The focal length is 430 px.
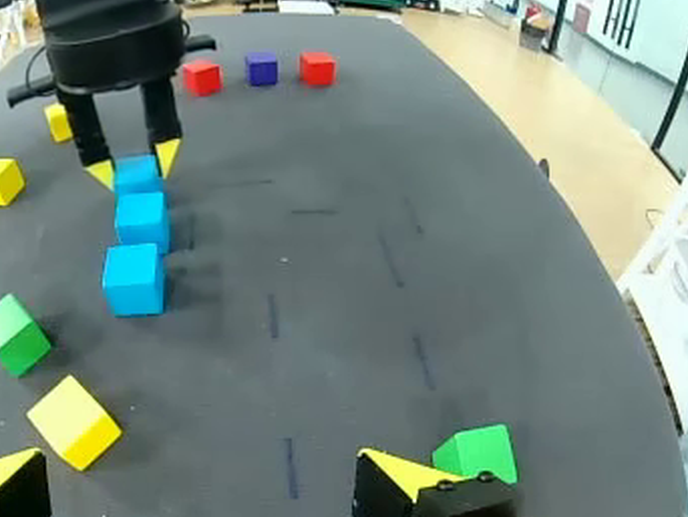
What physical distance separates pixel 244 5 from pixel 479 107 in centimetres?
328.0

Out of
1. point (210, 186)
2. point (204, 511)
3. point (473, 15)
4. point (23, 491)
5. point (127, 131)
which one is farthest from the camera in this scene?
point (473, 15)

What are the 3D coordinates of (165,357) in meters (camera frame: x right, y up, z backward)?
(-0.095, -0.053, -0.211)

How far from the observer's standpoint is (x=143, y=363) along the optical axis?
0.675 ft

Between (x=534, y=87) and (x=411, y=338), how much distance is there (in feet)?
10.46

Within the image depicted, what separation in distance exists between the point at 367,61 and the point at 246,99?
20.1 centimetres

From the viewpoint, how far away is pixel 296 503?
0.570 ft

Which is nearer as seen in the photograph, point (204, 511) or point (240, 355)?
point (204, 511)

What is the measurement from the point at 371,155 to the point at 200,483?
29.2 cm

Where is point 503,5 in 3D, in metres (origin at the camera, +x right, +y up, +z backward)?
(2.037, 2.835, -3.986)

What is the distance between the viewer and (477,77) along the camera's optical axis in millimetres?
2611

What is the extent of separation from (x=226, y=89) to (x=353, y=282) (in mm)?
284

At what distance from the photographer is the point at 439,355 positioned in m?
0.24

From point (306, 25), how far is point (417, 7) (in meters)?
3.92

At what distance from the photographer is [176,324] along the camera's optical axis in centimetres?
22.6

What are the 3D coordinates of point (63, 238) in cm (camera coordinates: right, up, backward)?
(-19.6, 1.9, -25.5)

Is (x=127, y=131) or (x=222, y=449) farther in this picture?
(x=127, y=131)

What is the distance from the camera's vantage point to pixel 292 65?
19.16 inches

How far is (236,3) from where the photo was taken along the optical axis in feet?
10.35

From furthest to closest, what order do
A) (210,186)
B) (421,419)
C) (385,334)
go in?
1. (210,186)
2. (385,334)
3. (421,419)

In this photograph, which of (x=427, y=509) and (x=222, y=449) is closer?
(x=427, y=509)

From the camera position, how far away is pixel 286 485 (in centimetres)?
17.9

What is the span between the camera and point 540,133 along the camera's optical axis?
2233mm
